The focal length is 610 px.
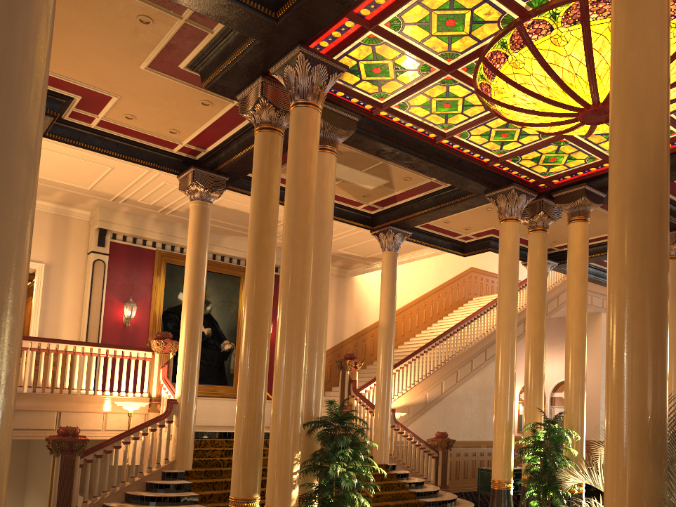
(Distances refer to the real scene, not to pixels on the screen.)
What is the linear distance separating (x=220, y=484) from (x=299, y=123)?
19.0 ft

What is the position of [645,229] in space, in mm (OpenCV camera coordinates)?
(1803, -147, 3550)

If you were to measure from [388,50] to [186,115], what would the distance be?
11.3 feet

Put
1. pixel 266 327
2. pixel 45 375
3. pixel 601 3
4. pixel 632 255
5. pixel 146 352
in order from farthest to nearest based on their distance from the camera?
pixel 45 375
pixel 146 352
pixel 266 327
pixel 601 3
pixel 632 255

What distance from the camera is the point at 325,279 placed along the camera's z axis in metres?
7.97

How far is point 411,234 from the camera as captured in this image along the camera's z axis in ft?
43.7

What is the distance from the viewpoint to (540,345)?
1050 centimetres

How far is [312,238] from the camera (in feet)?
22.9

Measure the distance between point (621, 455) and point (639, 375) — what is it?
471 mm

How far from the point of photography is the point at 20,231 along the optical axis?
62.7 inches

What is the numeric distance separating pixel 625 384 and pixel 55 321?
43.0 ft

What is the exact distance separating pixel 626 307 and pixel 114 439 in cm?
805

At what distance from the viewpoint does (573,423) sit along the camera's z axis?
9518 mm

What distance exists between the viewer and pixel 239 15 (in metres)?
6.78

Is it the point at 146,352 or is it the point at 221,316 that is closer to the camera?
the point at 146,352

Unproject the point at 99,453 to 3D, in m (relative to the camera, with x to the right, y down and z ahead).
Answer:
(-3.53, 2.98, 9.02)

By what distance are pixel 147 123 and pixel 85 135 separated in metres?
1.07

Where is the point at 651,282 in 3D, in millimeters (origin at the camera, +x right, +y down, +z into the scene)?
(1826, 160, 3460)

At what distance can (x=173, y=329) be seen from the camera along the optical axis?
15.1m

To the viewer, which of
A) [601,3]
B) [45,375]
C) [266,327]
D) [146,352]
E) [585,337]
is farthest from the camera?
[45,375]

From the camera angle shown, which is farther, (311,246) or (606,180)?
(606,180)

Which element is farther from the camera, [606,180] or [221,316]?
[221,316]

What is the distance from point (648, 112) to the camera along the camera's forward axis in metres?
3.73
